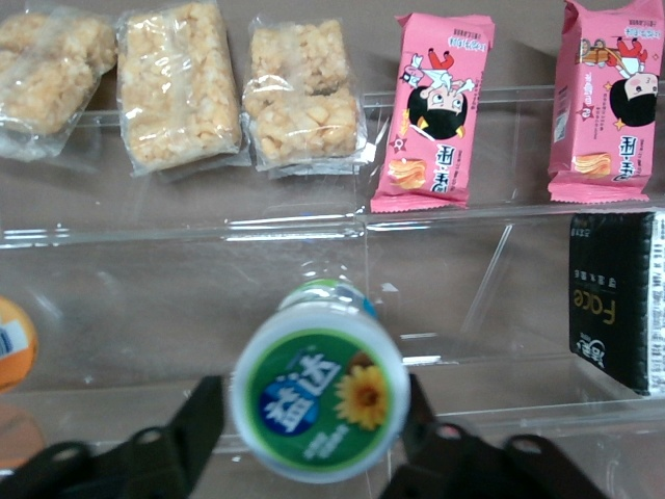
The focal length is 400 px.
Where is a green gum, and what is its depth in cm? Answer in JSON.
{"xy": [319, 401], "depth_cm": 12.0}
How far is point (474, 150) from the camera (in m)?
0.290
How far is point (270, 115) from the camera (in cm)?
23.4
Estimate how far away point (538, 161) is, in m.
0.291
